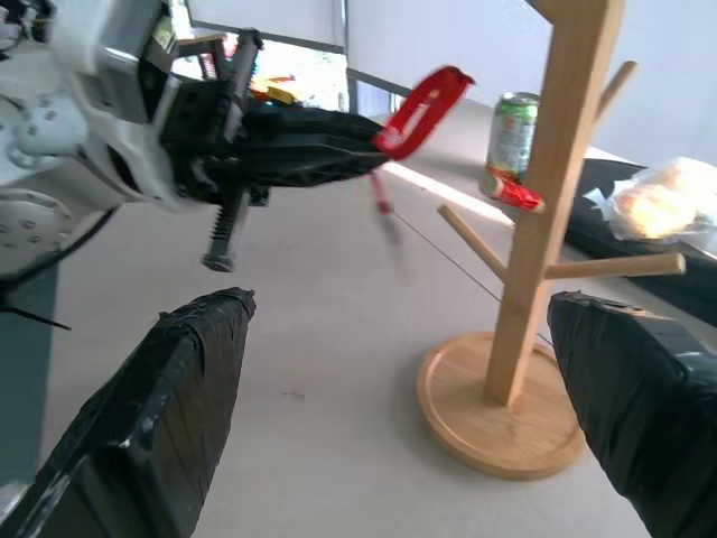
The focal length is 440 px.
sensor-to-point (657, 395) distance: 0.06 m.
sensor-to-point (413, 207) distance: 0.54 m.
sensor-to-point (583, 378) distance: 0.09 m.
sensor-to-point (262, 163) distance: 0.19 m.
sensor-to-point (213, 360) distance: 0.08 m.
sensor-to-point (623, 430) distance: 0.07 m.
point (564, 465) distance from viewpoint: 0.27 m.
